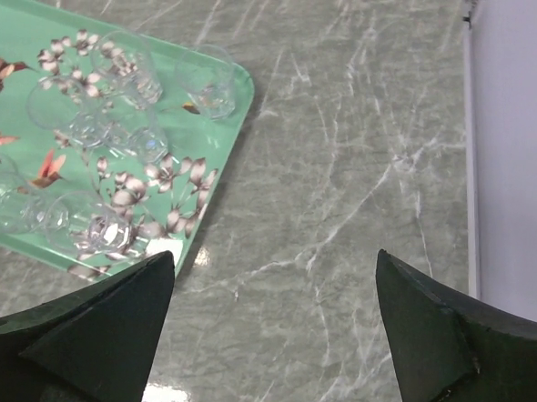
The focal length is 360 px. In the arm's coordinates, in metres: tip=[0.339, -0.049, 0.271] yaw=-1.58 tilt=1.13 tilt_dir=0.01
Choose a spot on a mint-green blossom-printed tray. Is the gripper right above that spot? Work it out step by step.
Mint-green blossom-printed tray: pixel (164, 195)
Where the gripper would land: (290, 290)
Gap right in the picture ≈ -0.150 m
Gap up in the picture ≈ 0.110 m
Picture right, in the arm's axes = (cos(yaw), sin(yaw)) = (cos(-1.58), sin(-1.58)) = (-0.009, -1.000)
Picture up, in the arm's axes = (-sin(yaw), cos(yaw)) = (1.000, -0.009)
Move = gap right * picture right + gap up * picture up = -0.150 * (-0.009, -1.000) + 0.110 * (1.000, -0.009) = (0.111, 0.149) m
New position = tip + move = (0.339, -0.049) + (0.111, 0.149) = (0.450, 0.100) m
Length of the move = sqrt(0.111^2 + 0.149^2) = 0.186 m
Lined up (within 0.02 m)? 0.186 >= 0.02, so no
